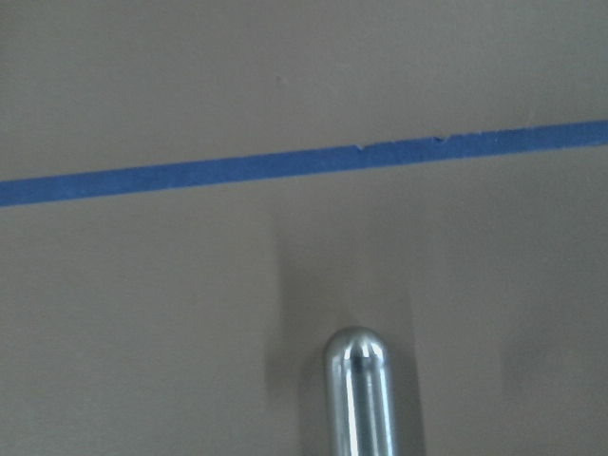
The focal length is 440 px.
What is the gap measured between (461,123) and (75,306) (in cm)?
16.8

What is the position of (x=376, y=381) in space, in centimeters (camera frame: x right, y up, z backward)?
(2.6, -5.5, -16.2)

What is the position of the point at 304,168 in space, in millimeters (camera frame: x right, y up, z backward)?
(0, 24, -174)

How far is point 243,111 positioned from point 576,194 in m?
0.137

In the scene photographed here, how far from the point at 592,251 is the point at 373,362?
10.0 cm

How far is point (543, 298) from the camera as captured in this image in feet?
0.582

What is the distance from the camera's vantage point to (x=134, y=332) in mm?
174

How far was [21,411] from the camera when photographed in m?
0.173

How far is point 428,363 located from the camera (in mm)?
176

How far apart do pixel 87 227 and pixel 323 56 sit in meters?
0.114

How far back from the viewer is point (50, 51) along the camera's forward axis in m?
0.170

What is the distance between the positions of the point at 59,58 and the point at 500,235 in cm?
18.6

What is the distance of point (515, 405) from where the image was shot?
0.584 feet

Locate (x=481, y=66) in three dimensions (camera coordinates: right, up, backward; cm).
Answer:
(7.0, 6.5, -17.5)

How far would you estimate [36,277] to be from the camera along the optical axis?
0.565 feet

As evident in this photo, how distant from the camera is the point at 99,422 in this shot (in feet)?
0.571

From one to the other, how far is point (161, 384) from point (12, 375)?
0.059 metres

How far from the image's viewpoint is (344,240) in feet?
0.574
